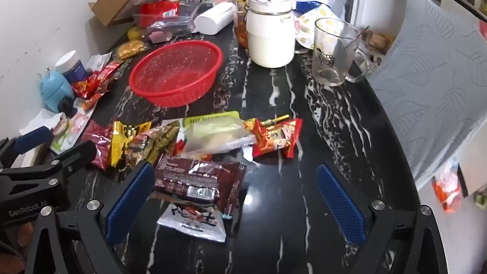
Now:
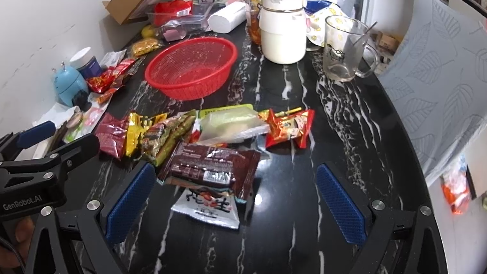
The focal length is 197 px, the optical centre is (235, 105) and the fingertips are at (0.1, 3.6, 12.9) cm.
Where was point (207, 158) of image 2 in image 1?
[191, 173]
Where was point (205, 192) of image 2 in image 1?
[190, 207]
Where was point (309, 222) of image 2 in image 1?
[296, 234]
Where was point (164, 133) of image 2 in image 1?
[147, 145]
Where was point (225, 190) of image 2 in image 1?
[209, 205]
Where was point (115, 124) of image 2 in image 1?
[100, 133]
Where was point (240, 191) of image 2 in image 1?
[225, 206]
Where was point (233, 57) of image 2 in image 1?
[219, 62]
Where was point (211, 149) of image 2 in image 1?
[195, 163]
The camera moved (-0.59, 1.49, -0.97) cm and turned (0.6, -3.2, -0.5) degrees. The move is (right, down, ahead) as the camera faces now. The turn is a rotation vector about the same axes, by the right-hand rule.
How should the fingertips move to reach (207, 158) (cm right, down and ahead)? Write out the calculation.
Match in image 1: (191, 173)
Lens distortion: too large to triangulate
Depth ≈ 20.3 cm
Right of the camera ≈ -3.0 cm
Down from the camera ≈ 5.7 cm
From the fingertips = (right, down, depth) − fingertips = (-3.0, 5.7, 20.3) − (0.1, 3.6, 12.9) = (-3.1, 2.1, 7.4) cm
Would closing now pinch that exact spot? no
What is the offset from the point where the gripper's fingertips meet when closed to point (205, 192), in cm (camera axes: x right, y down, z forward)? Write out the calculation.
Match in image 1: (190, 207)
Lens distortion: too large to triangulate
Depth ≈ 19.5 cm
Right of the camera ≈ -3.3 cm
Down from the camera ≈ 9.4 cm
From the fingertips = (right, down, depth) − fingertips = (-3.3, 9.4, 19.5) − (0.1, 3.6, 12.9) = (-3.4, 5.8, 6.6) cm
Would closing now pinch that exact spot? no
